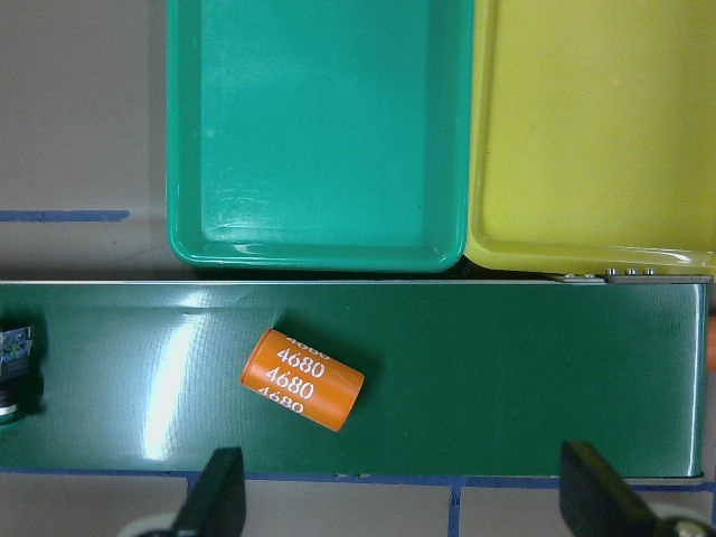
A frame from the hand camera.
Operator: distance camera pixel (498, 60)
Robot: 0.441 m
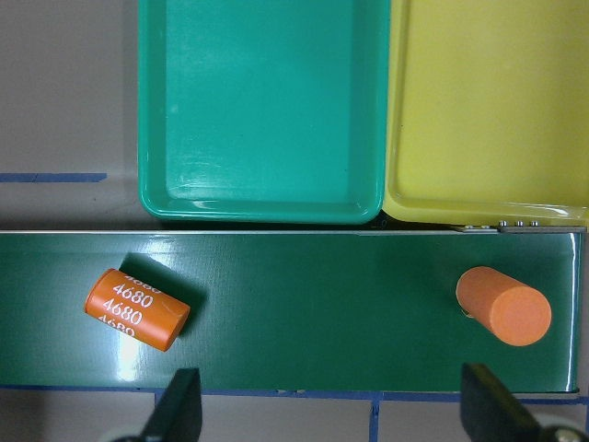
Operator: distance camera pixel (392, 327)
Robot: 0.396 m
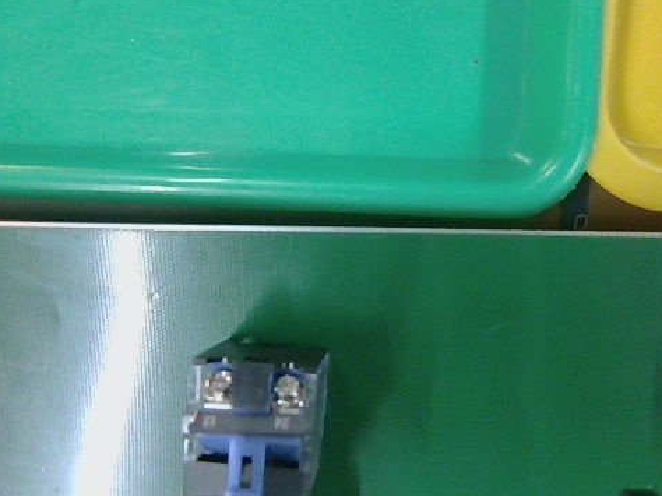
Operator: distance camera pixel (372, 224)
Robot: 0.225 m
